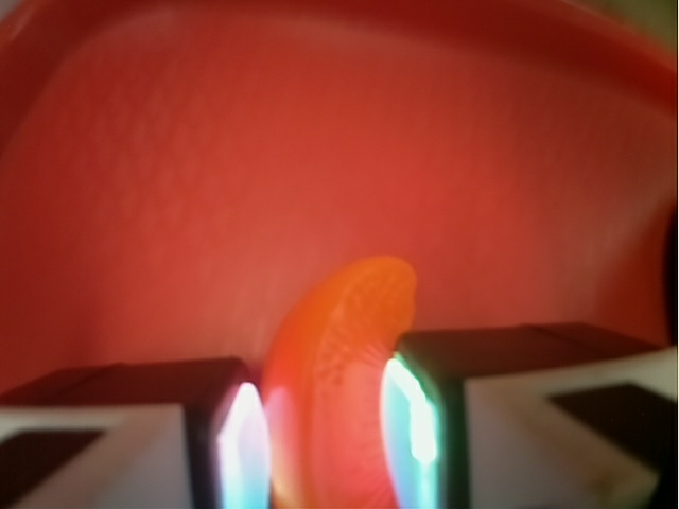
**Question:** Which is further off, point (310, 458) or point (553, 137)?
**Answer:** Point (553, 137)

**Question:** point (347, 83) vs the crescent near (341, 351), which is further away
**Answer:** Point (347, 83)

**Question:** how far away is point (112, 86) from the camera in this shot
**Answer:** ~9.8 cm

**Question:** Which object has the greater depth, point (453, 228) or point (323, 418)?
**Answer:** Point (453, 228)

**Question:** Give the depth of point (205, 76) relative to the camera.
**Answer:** ~10.0 cm

